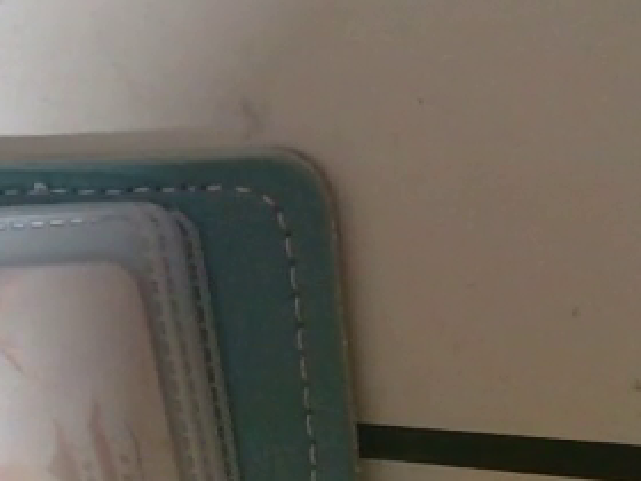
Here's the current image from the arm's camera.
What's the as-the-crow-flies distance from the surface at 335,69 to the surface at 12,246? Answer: 37 mm
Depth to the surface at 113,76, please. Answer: 83 mm
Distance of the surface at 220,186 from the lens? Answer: 81 mm
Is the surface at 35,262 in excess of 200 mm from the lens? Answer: no
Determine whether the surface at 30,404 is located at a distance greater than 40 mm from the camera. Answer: yes
